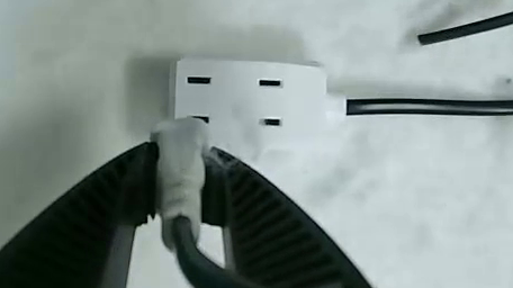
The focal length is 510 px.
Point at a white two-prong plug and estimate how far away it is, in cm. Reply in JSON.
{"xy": [180, 154], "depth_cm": 12.8}
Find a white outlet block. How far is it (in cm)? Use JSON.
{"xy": [249, 97], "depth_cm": 16.8}
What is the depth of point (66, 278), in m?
0.088
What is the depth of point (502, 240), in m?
0.174
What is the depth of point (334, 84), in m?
0.178
